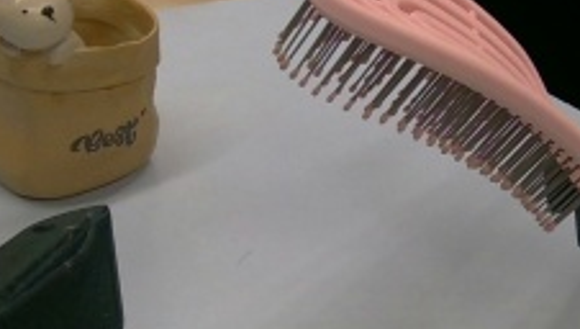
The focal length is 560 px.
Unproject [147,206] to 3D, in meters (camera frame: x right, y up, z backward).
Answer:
(-0.070, -0.021, -0.282)

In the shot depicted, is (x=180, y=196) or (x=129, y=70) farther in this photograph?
(x=180, y=196)

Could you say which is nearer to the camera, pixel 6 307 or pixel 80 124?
pixel 6 307

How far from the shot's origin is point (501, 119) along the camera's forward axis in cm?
17.4

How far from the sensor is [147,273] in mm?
249

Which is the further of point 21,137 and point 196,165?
point 196,165

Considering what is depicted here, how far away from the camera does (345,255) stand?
0.921 feet

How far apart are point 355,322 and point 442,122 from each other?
0.11 m

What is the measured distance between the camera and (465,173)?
0.36 meters

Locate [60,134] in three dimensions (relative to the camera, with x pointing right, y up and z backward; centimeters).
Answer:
(-9.9, 1.3, -25.1)

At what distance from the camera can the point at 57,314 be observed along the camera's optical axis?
73 mm

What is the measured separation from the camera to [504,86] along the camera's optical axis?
0.16 metres

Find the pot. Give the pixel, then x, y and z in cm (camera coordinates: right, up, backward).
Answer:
[62, 93], at (-9.4, 2.9, -24.1)

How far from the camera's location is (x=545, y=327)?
0.27 meters

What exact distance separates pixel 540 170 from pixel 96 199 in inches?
8.04

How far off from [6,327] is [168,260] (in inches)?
7.75

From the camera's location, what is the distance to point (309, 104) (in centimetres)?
39.5

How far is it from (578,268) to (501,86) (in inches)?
7.76
